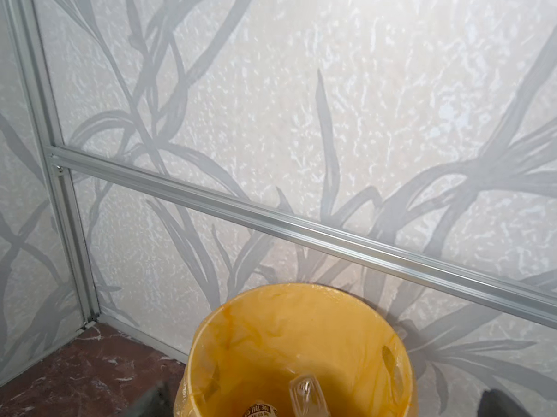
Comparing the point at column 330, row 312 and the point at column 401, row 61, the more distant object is the point at column 330, row 312.
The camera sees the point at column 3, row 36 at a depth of 63.0 cm.
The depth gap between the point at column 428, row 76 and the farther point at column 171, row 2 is 14.3 cm.
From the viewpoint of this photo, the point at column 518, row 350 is 38.6 cm away.
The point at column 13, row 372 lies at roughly 76.0 cm from the camera.
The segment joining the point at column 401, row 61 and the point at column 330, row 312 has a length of 34.6 cm.
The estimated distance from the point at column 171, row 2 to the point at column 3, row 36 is 34.8 cm.
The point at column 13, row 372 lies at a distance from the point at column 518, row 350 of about 100.0 cm.
